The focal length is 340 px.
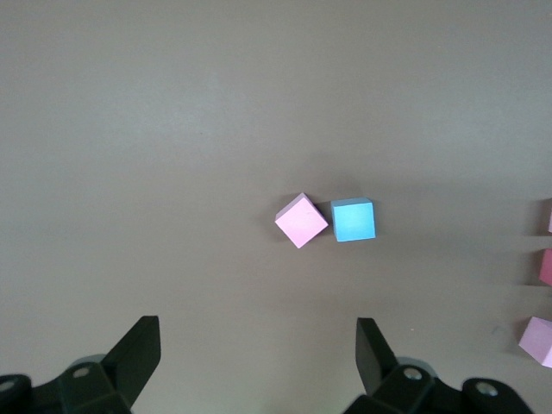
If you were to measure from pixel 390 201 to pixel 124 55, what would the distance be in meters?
0.518

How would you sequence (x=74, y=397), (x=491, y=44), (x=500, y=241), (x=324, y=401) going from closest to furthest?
(x=74, y=397) < (x=491, y=44) < (x=500, y=241) < (x=324, y=401)

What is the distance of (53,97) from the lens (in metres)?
0.573

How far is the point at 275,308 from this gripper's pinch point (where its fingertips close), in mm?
486

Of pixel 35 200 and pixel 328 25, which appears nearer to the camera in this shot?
pixel 328 25

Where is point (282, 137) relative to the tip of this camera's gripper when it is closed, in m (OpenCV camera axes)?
(0.017, -0.188, 0.411)

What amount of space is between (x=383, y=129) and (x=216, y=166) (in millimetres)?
293

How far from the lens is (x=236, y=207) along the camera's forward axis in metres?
0.600

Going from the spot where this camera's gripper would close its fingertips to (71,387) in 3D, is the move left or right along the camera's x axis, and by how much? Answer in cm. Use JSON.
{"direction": "left", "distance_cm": 5.1}

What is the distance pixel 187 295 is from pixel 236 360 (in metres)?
0.165

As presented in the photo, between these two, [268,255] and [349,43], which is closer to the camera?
[349,43]

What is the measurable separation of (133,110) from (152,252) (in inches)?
10.03

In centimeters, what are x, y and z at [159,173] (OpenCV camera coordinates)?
(-21.3, -6.6, 59.3)

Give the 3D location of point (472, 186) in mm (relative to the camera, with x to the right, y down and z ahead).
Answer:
(338, -42, 581)

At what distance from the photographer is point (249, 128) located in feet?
1.882

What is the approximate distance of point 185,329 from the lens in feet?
2.130

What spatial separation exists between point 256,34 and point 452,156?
1.276 feet

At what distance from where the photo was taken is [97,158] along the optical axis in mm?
591

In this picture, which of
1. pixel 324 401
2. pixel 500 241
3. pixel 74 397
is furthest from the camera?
pixel 324 401

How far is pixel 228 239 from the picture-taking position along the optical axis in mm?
612

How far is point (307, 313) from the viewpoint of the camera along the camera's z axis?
0.635 m

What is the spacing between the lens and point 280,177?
0.587 meters

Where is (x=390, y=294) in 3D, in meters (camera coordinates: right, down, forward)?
(0.208, 0.157, 0.622)

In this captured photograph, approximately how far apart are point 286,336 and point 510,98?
576mm

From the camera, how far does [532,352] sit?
60.0cm

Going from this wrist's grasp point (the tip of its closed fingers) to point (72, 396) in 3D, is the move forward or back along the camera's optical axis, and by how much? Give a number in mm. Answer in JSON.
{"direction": "back", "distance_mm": 70}

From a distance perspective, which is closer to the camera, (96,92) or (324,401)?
(96,92)
